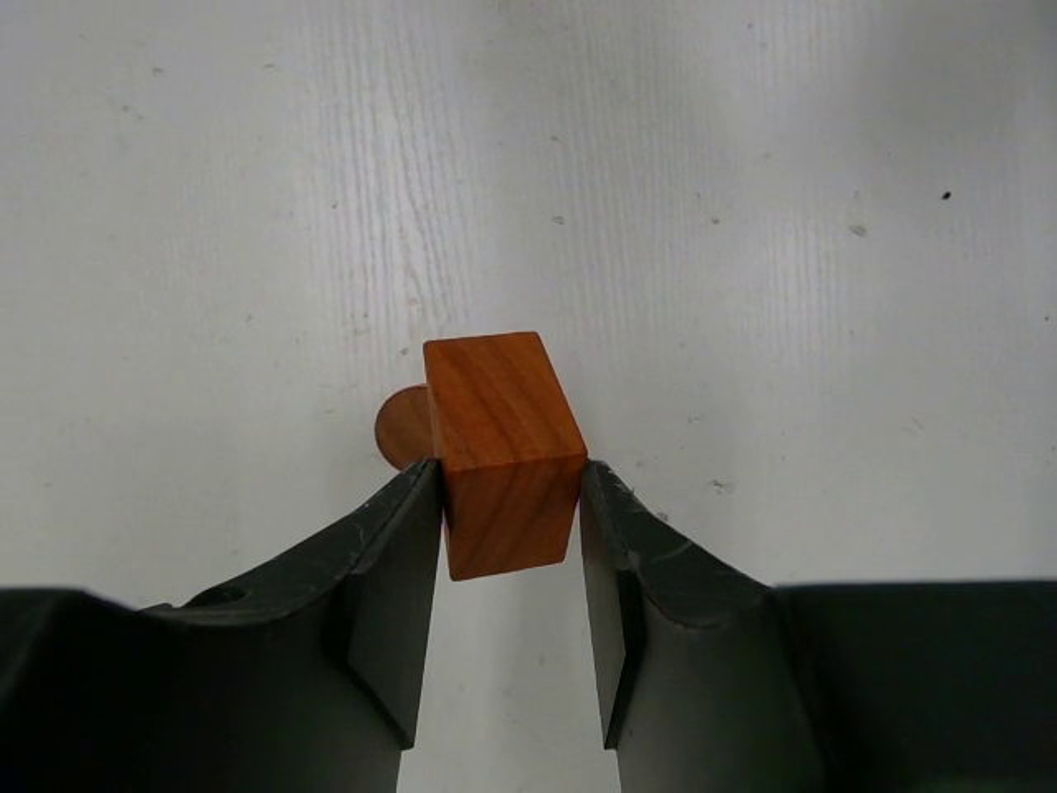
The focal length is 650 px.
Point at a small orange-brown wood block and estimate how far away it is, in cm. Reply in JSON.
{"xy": [504, 450], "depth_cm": 13.2}
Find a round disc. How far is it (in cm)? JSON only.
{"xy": [398, 427], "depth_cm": 20.3}
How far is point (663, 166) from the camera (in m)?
0.260
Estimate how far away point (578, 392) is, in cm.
26.4
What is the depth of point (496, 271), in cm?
26.0
